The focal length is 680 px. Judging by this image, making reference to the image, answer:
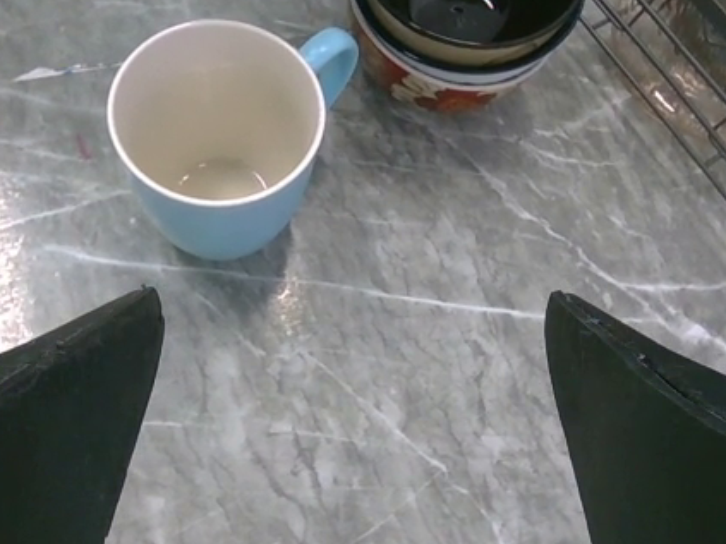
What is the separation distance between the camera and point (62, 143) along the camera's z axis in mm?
349

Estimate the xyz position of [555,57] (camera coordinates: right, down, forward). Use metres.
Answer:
(0.124, -0.138, 0.424)

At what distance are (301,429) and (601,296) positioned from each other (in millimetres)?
183

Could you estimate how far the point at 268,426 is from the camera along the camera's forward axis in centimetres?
32.8

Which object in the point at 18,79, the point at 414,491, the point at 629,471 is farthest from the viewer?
the point at 18,79

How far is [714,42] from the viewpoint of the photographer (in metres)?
0.37

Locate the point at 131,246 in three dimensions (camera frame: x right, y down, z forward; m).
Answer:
(-0.116, -0.013, 0.340)

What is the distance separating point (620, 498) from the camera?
4.18 inches

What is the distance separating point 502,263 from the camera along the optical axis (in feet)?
1.23

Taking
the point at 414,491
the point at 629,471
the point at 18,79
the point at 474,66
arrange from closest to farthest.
1. the point at 629,471
2. the point at 474,66
3. the point at 414,491
4. the point at 18,79

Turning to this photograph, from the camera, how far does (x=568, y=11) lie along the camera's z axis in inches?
11.96

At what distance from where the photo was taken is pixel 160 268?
0.34 meters

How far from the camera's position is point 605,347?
0.11 meters

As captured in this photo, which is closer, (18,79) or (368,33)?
(368,33)

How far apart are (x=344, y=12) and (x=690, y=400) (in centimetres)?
36.7

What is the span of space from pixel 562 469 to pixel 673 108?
23.3 centimetres

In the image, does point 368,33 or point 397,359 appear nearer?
point 368,33

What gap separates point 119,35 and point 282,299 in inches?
6.98

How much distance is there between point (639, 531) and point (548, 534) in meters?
0.26

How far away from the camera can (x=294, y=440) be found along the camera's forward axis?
329 millimetres

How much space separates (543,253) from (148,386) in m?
0.28

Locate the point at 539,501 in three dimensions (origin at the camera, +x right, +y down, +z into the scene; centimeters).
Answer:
(8.8, 11.4, 34.2)
